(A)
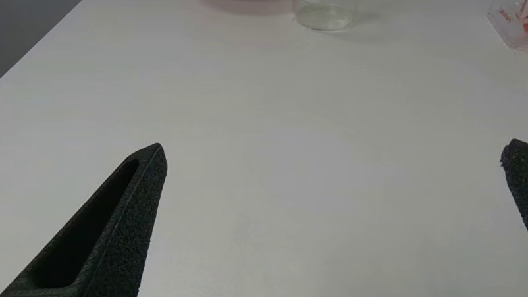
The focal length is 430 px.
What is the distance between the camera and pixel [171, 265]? Roughly 24.8 centimeters.
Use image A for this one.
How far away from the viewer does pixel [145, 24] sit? Roughly 46.3 centimeters.
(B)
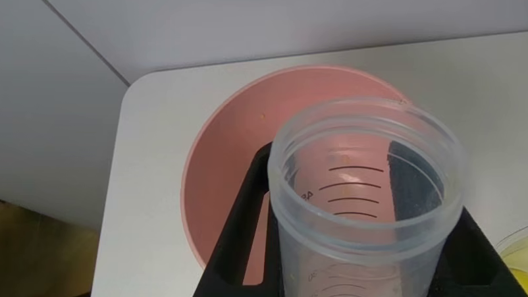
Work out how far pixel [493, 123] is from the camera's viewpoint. Roughly 30.0 centimeters.
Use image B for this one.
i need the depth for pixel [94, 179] Roughly 66.7 centimeters.
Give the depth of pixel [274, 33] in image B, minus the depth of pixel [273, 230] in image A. 7.4 centimeters.
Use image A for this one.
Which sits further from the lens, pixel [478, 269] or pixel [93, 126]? Pixel [93, 126].
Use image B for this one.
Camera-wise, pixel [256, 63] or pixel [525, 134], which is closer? Pixel [525, 134].
